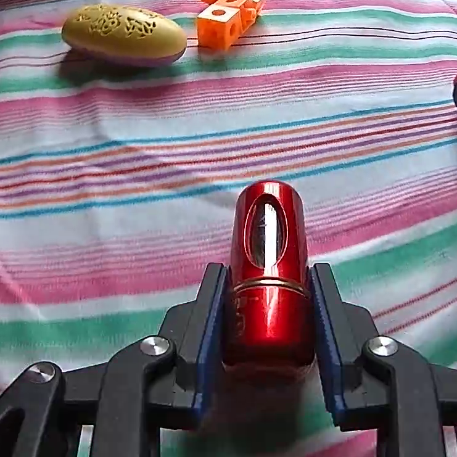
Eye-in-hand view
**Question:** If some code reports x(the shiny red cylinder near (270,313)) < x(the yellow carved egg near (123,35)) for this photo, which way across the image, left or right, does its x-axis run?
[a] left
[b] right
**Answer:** a

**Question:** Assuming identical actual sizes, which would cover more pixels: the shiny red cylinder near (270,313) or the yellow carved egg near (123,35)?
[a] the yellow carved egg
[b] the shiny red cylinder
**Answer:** b

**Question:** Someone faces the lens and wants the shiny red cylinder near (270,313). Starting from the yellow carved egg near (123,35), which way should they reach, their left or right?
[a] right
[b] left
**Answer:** b

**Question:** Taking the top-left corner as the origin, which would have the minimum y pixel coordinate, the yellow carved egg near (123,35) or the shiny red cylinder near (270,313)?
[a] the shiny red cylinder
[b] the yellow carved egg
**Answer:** b

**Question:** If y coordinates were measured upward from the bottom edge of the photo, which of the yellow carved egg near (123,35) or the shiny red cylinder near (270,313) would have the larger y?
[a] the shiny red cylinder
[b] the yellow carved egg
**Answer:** b

